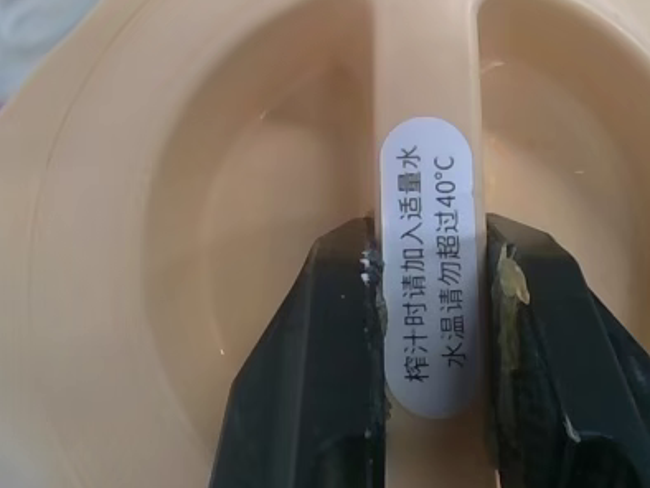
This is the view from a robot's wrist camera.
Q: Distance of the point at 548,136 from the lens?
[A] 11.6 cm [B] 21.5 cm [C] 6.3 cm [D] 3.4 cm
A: [A]
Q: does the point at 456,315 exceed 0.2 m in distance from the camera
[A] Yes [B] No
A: [B]
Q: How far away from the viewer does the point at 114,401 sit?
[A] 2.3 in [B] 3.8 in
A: [B]
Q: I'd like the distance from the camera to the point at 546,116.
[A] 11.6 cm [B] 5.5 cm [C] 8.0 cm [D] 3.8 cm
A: [A]
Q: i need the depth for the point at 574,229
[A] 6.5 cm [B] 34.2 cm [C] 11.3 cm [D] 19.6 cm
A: [C]
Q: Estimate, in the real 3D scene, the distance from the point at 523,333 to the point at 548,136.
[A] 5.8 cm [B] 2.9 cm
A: [A]
